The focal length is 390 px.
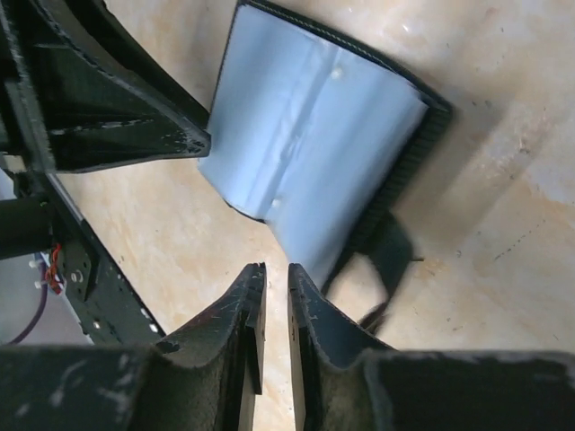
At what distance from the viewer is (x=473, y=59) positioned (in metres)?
0.146

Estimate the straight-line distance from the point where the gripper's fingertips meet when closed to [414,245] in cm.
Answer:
6.7

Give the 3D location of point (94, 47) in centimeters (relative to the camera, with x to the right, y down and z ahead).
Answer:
(-8.4, -7.4, 16.8)

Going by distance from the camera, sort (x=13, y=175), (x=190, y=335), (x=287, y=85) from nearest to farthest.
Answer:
(x=190, y=335)
(x=287, y=85)
(x=13, y=175)

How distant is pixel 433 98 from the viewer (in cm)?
15.8

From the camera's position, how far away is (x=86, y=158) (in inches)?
7.80

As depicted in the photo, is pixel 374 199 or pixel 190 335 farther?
pixel 374 199

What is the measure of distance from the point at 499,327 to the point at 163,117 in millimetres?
182

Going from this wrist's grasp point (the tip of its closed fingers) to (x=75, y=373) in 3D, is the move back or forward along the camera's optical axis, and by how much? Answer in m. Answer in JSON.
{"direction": "back", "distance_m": 0.116}

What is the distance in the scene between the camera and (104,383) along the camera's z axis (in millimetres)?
32

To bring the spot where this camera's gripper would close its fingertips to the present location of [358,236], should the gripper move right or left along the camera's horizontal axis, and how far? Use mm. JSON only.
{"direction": "right", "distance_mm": 39}

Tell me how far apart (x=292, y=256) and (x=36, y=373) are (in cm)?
18.2

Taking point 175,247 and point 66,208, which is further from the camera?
point 66,208

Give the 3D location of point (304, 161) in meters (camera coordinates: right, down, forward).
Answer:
(0.008, -0.027, 0.197)

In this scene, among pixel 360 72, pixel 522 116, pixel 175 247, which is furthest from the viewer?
pixel 175 247

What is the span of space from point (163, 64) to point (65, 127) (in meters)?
0.108

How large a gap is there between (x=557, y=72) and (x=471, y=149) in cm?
3.7

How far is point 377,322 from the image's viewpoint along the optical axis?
0.634ft

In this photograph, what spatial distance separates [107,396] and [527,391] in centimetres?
3.5

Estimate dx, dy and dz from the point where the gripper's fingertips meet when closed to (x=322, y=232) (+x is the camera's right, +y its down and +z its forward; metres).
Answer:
(0.022, -0.013, 0.047)

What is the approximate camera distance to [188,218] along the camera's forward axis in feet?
0.921

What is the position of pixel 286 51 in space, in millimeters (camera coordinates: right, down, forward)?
(-1, -80, 189)

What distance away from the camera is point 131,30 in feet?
0.934

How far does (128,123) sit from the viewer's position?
194 millimetres

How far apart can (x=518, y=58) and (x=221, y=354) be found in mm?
142

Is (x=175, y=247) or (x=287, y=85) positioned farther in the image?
(x=175, y=247)

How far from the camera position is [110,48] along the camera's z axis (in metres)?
0.206
